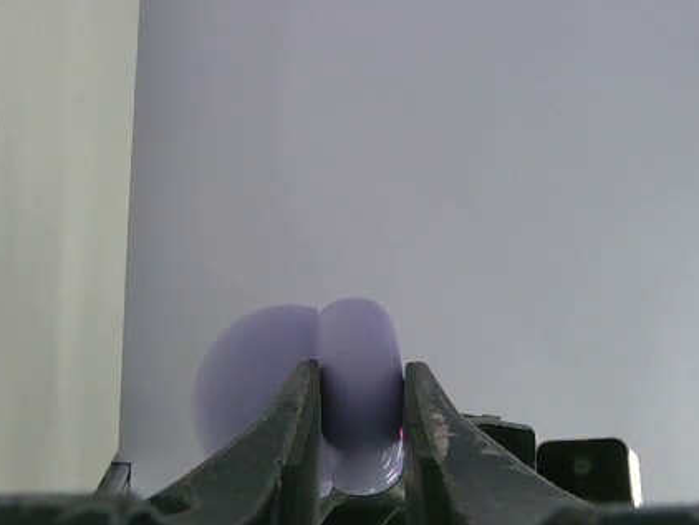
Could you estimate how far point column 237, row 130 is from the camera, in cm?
About 75.1 cm.
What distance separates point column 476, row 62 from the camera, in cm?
About 77.9 cm.
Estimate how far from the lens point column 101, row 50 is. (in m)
About 0.526 m.
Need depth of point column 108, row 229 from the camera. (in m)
About 0.591 m.
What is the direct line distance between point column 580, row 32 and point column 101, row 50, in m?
About 0.561 m.
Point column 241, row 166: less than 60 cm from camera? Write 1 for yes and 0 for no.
0
